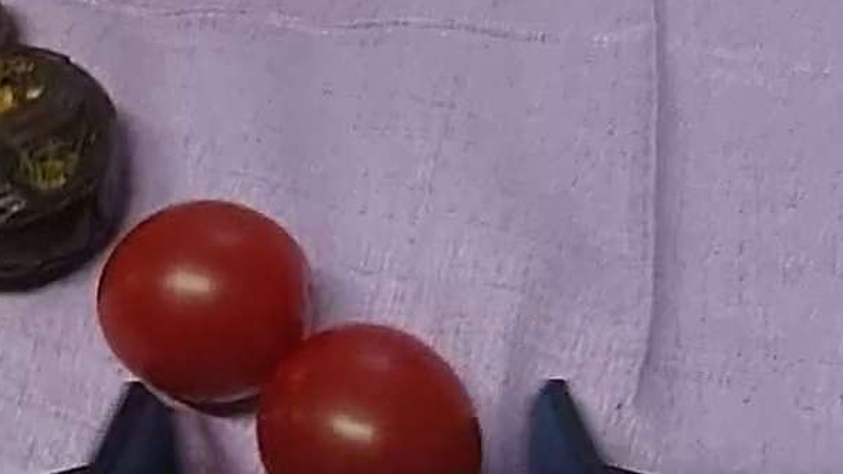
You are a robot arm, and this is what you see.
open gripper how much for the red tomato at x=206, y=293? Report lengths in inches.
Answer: 1
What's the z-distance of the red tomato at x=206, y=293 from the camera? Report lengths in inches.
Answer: 5
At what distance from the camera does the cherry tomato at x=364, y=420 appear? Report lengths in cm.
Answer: 10
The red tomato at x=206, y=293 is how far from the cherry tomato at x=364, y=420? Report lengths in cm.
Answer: 3
